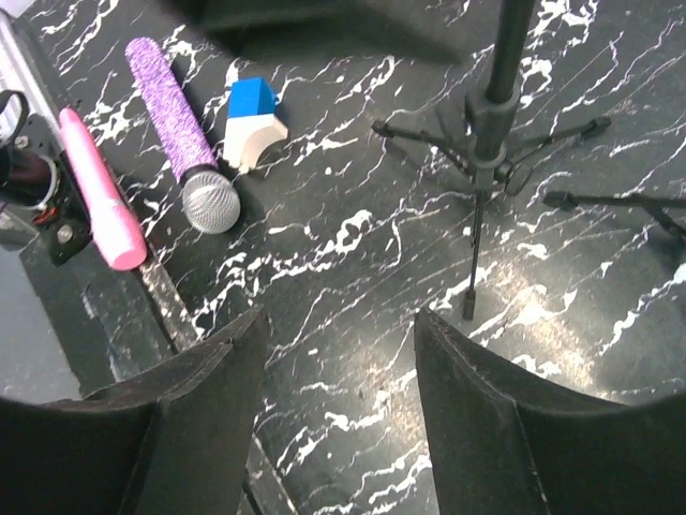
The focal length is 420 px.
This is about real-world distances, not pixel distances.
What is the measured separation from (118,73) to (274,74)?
21.2cm

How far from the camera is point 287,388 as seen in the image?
1.220 feet

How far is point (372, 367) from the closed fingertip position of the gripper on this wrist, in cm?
21.5

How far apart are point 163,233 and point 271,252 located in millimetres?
130

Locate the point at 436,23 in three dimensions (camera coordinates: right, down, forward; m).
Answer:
(0.084, -0.215, 0.376)

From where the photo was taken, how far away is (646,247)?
30.1 cm

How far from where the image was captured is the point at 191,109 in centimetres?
42.7

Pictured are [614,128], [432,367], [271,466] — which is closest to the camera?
[432,367]

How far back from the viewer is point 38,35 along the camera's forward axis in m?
0.547

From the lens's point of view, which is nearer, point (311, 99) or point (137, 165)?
point (311, 99)

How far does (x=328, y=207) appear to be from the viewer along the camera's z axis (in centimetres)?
38.4

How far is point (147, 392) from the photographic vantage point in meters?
0.075

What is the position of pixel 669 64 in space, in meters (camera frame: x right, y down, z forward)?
(0.245, -0.148, 0.313)

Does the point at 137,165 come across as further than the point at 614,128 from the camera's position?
Yes

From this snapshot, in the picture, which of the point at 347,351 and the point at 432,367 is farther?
the point at 347,351

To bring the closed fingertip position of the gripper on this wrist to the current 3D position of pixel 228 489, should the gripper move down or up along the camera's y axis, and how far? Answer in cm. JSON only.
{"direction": "down", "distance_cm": 3.5}

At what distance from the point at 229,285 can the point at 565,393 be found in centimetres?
36.1

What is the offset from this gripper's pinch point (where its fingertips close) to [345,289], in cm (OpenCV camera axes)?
(0.3, 0.4, 21.9)

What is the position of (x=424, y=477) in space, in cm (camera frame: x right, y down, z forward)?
(6.4, 16.9, 32.6)

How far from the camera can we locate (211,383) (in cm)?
8.7

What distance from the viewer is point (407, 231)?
35.8 cm

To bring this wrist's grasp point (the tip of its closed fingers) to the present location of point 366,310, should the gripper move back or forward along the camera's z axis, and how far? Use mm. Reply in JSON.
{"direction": "forward", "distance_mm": 210}

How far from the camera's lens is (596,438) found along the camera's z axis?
46 mm

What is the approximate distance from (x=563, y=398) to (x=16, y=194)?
556 millimetres

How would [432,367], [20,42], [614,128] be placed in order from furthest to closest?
1. [20,42]
2. [614,128]
3. [432,367]

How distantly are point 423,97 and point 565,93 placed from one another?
0.372 ft

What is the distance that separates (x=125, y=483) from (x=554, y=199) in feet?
1.067
